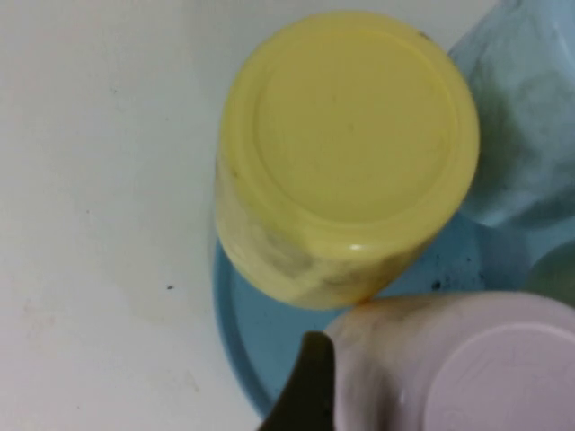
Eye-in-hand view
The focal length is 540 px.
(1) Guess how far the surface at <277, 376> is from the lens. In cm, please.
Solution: 25.1 centimetres or so.
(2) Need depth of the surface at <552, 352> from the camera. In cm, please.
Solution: Its depth is about 11.1 centimetres.
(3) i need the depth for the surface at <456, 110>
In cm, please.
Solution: It's roughly 13.0 centimetres from the lens.
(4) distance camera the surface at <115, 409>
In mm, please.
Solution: Looks like 246 millimetres.
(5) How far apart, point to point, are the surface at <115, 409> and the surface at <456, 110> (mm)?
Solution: About 198 millimetres apart.
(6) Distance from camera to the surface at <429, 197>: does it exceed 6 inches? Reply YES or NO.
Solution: NO
